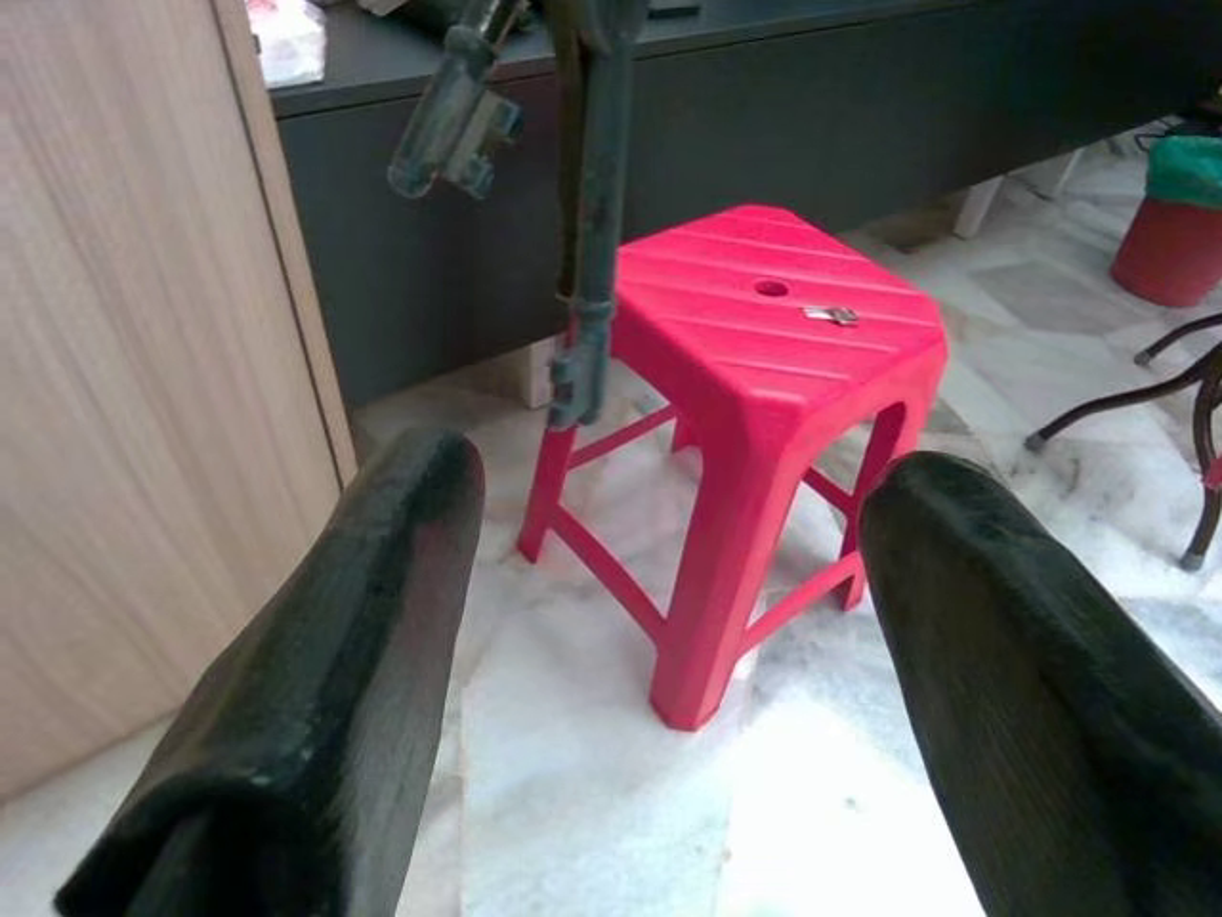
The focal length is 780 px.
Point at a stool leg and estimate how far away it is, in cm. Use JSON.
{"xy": [745, 501], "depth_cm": 64.5}
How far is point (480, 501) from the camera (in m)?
0.106
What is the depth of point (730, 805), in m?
0.818
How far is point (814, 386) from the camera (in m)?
0.612
